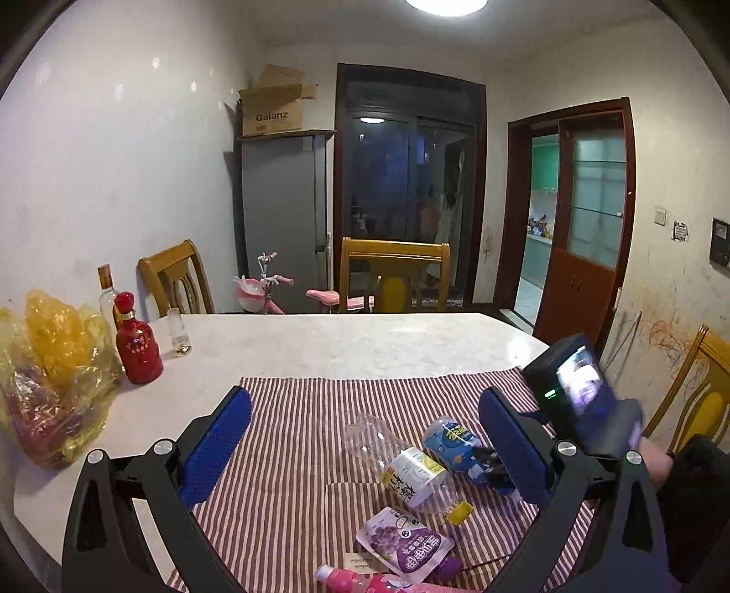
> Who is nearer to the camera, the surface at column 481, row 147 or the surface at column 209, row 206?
surface at column 209, row 206
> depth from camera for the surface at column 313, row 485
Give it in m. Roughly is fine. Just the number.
0.3
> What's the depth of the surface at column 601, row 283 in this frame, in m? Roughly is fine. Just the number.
1.4
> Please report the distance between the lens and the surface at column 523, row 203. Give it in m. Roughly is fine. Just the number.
2.5
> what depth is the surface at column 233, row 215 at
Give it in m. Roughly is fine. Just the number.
1.8
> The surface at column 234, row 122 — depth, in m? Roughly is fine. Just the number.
1.5
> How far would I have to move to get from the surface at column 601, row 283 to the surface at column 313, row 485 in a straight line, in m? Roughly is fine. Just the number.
2.1
